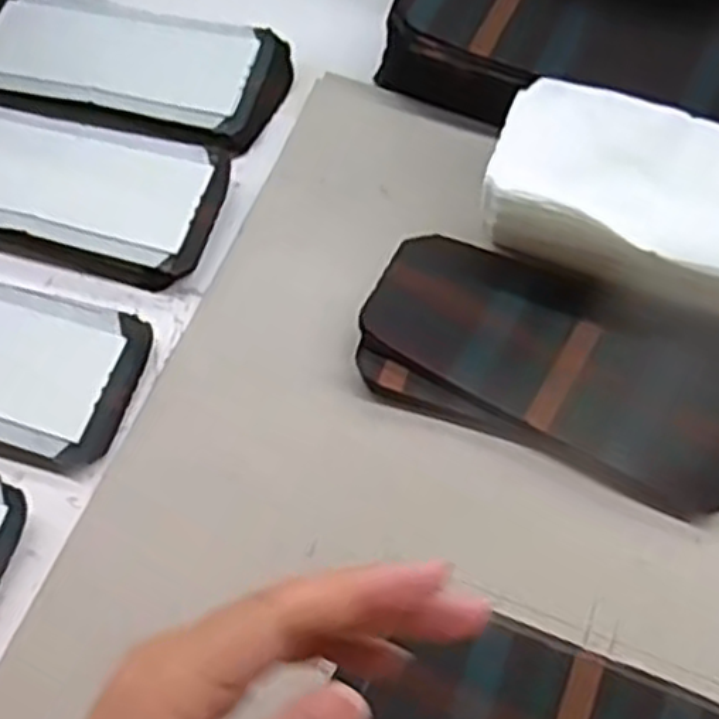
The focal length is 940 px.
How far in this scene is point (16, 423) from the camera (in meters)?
0.394

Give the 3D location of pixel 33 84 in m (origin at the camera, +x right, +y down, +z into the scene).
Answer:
(-0.174, -0.147, 0.490)

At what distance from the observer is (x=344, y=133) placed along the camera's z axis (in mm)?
479

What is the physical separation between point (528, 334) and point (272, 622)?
0.207 meters

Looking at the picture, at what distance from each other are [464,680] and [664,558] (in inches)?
3.65

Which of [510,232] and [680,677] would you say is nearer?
[680,677]

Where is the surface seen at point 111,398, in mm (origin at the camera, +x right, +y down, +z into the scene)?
(-107, 17, 403)

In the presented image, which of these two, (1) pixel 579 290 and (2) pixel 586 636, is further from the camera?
(1) pixel 579 290

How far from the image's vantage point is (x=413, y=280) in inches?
16.84

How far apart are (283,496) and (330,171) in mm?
167

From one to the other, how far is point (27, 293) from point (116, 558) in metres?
0.131

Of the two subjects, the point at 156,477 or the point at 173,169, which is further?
the point at 173,169

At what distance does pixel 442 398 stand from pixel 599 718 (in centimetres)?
13.5

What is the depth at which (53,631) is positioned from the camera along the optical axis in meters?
0.364

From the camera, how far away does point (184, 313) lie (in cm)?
43.4

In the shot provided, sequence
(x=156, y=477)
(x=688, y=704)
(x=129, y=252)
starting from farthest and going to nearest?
1. (x=129, y=252)
2. (x=156, y=477)
3. (x=688, y=704)

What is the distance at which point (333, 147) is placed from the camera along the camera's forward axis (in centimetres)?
47.5

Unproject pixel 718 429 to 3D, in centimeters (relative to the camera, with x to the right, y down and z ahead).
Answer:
(14.5, 2.8, 39.5)

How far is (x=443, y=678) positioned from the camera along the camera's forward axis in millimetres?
360

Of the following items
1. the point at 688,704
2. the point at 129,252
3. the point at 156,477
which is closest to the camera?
the point at 688,704

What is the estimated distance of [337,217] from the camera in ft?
1.474

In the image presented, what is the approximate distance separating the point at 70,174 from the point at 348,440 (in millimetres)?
191

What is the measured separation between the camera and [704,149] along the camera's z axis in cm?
40.7
